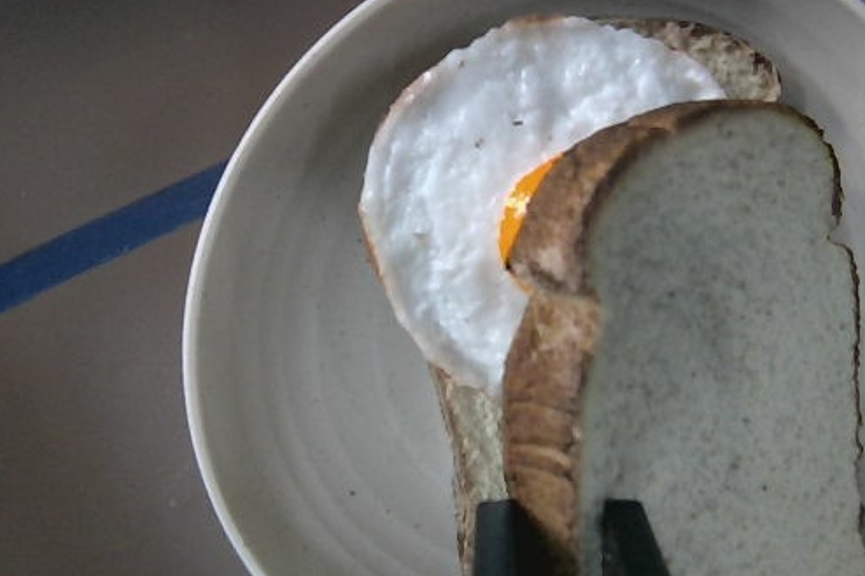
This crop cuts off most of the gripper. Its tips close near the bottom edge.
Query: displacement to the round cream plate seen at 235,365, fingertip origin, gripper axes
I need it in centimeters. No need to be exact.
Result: Left 7 centimeters, up 3 centimeters, forward 3 centimeters.
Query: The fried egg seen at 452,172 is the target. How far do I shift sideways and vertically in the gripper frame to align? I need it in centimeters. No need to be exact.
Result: Left 2 centimeters, up 7 centimeters.
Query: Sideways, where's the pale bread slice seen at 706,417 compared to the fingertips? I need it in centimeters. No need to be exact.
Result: Right 3 centimeters.
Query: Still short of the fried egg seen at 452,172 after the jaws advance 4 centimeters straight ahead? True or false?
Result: False.
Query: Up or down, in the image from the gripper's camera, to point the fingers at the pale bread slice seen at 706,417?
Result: Up.
